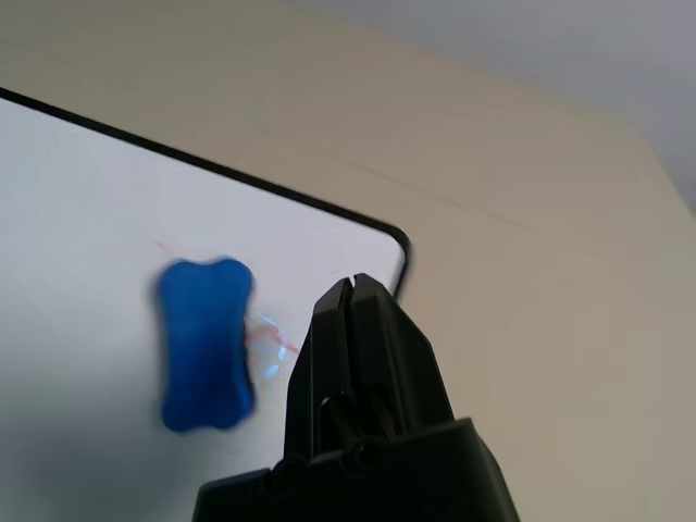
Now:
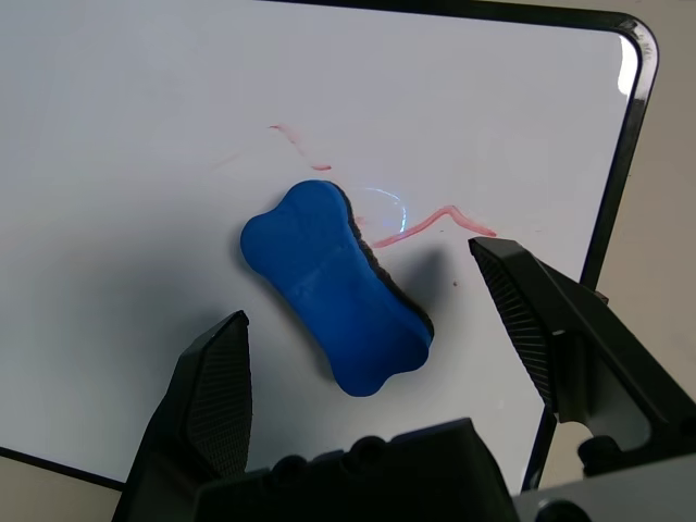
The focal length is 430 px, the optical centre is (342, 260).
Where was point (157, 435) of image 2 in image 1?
on the gripper
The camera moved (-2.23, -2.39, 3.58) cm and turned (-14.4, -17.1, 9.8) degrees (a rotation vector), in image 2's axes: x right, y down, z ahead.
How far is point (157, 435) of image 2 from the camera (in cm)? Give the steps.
Match in image 1: it moves with the camera, so can't triangulate
Estimated depth ~ 8.3 cm
